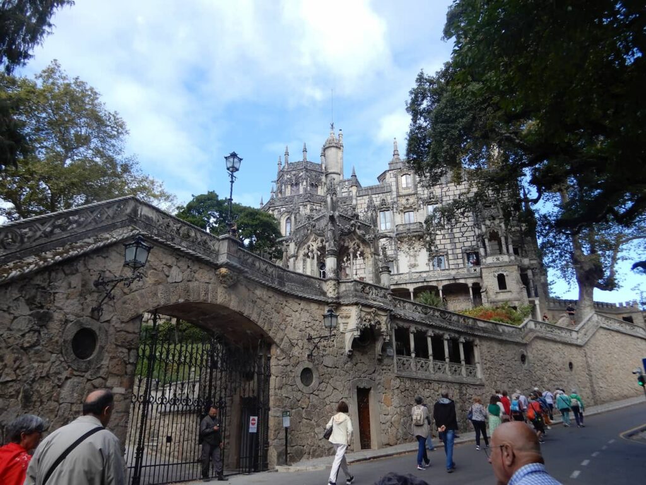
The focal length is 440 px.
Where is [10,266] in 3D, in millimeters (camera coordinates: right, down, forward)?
(-5443, 412, 7703)

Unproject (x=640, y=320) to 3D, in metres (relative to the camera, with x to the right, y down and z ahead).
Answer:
(28.84, 7.09, 40.25)

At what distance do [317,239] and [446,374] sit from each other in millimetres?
8013

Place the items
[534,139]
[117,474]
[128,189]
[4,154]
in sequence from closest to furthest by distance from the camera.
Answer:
[117,474] < [4,154] < [534,139] < [128,189]

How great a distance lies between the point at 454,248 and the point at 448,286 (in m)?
4.75

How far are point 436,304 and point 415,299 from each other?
9810mm

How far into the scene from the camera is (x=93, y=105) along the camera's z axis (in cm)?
2208

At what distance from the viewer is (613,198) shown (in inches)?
440

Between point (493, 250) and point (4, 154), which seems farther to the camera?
point (493, 250)

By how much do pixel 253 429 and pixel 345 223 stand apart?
33.4ft

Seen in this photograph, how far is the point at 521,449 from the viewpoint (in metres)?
2.32

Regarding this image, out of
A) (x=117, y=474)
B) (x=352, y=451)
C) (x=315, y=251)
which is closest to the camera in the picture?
(x=117, y=474)

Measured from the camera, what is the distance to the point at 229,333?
1365cm

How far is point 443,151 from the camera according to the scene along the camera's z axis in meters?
16.5

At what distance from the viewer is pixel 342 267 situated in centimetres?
2014

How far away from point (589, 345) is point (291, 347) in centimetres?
2367

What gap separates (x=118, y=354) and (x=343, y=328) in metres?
7.62

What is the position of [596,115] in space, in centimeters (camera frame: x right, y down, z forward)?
(556, -257, 899)

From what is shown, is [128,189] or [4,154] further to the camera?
[128,189]

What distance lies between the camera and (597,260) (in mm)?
33062

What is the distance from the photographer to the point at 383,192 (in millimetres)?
49594

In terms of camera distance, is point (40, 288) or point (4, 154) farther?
point (4, 154)

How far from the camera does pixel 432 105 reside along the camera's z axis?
18.3 meters
